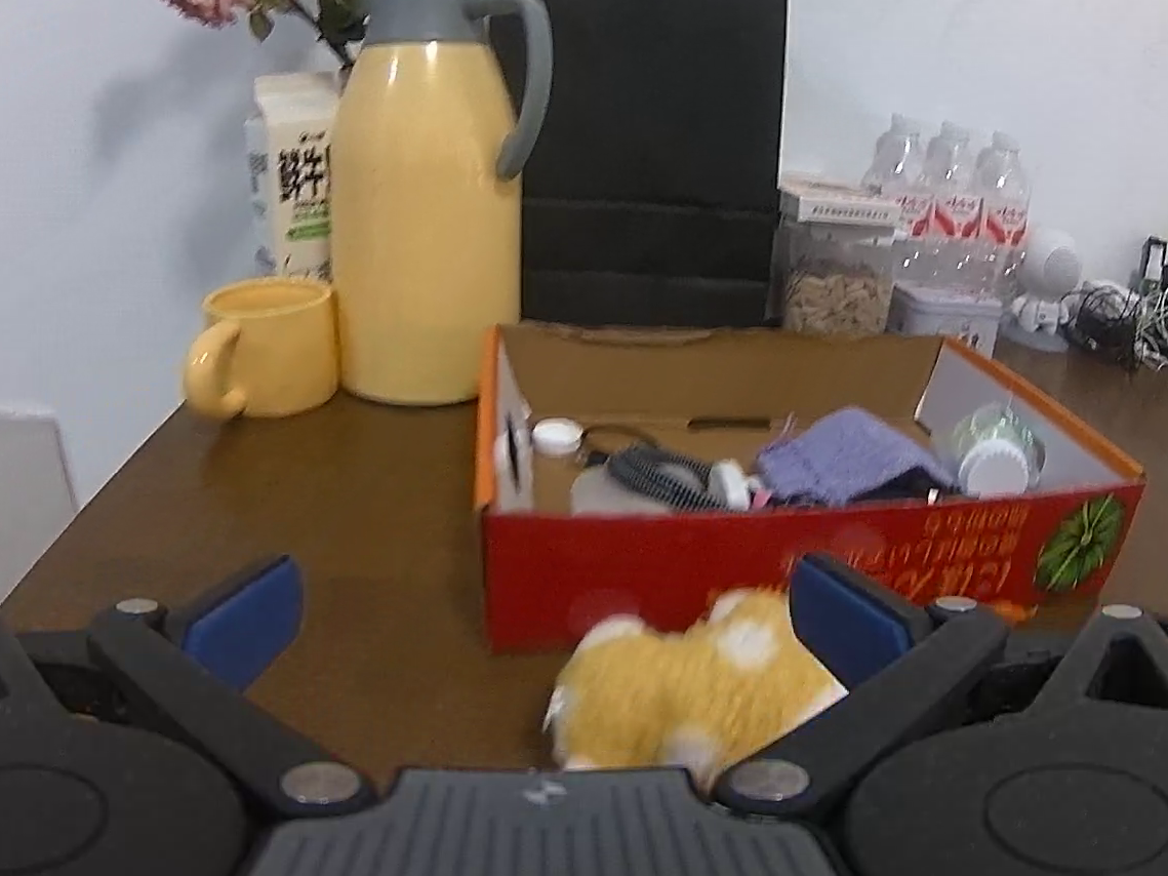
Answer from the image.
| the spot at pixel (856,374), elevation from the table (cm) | 4.2 |
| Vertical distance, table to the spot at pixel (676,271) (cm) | 6.9 |
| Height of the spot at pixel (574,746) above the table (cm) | 4.2 |
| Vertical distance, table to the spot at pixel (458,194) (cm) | 15.0 |
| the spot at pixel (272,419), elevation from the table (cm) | 0.0 |
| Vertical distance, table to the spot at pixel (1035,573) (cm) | 2.6 |
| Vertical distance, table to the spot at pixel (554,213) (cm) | 11.5 |
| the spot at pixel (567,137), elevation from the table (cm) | 18.1 |
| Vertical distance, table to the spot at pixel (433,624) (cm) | 0.0 |
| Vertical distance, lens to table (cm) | 21.8 |
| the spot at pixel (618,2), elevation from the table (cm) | 29.9 |
